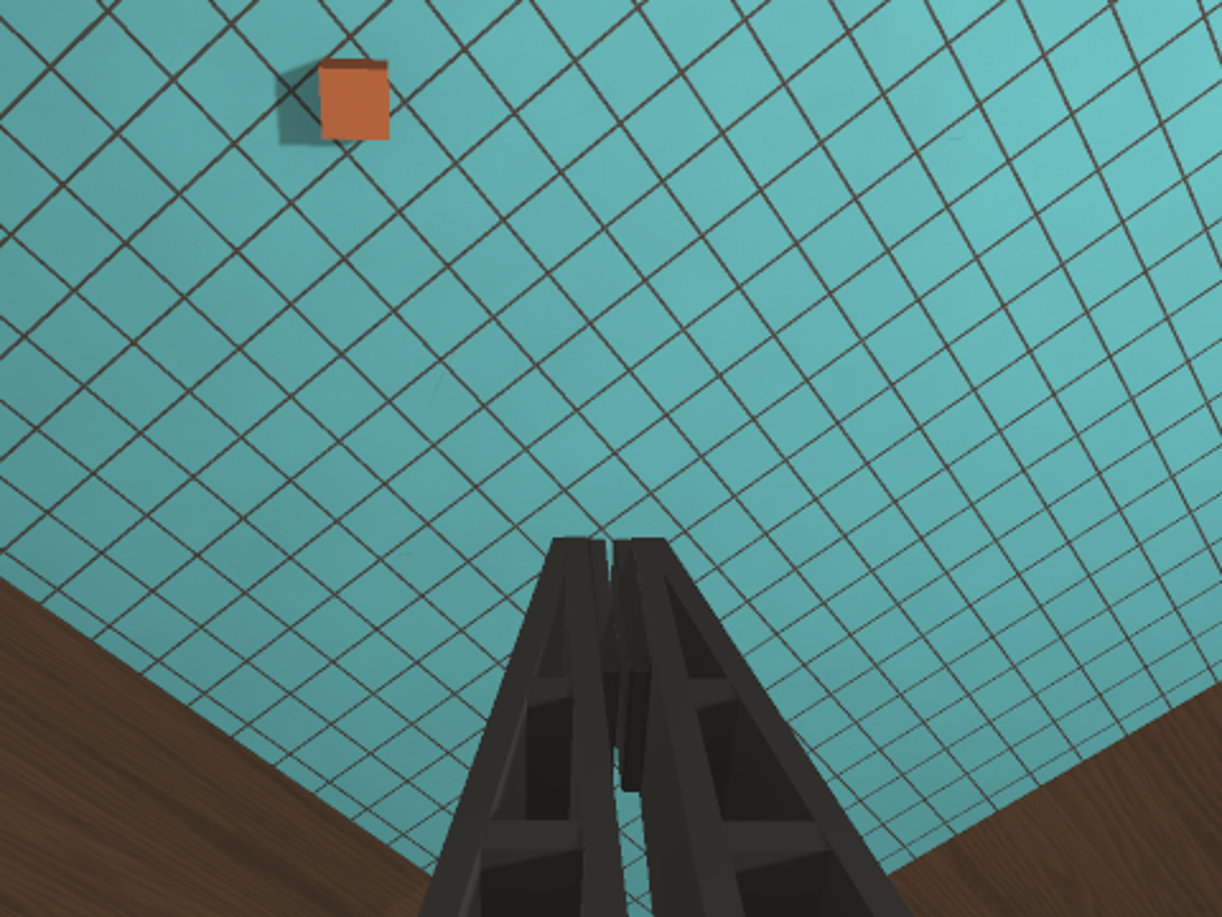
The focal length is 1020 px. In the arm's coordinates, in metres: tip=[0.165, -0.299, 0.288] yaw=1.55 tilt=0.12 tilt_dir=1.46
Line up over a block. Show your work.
Block: at (355, 98)
Going straight down, the gripper lands at: (459, 120)
Error right in the picture ≈ -0.036 m
Error up in the picture ≈ 0.012 m
Picture right, in the arm's axes = (cos(yaw), sin(yaw)) = (cos(1.55), sin(1.55)) = (0.021, 1.000)
Picture up, in the arm's axes = (-sin(yaw), cos(yaw)) = (-1.000, 0.021)
Move = error right * picture right + error up * picture up = -0.036 * (0.021, 1.000) + 0.012 * (-1.000, 0.021) = (-0.013, -0.036) m
Target = tip + move = (0.165, -0.299) + (-0.013, -0.036) = (0.152, -0.335) m
Distance to move = sqrt((-0.013)^2 + (-0.036)^2) = 0.038 m
Lined up to begin with (within 0.02 m)? 0.038 >= 0.02, so no
